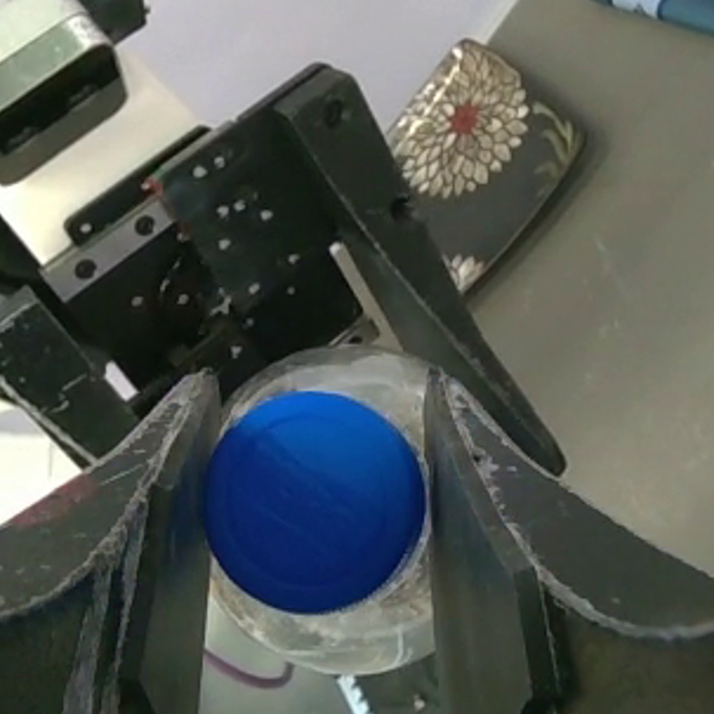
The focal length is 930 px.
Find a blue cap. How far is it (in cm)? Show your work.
Location: (312, 484)
Endpoints: (315, 392), (315, 611)
Size in pixels = 611 - 392 = 219 px
Physical size: about 2.8 cm
Distance from the camera = focal length * physical size / size in pixels = 930 * 2.8 / 219 = 11.9 cm
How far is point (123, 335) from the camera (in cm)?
25.6
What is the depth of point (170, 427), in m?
0.12
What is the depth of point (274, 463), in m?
0.12
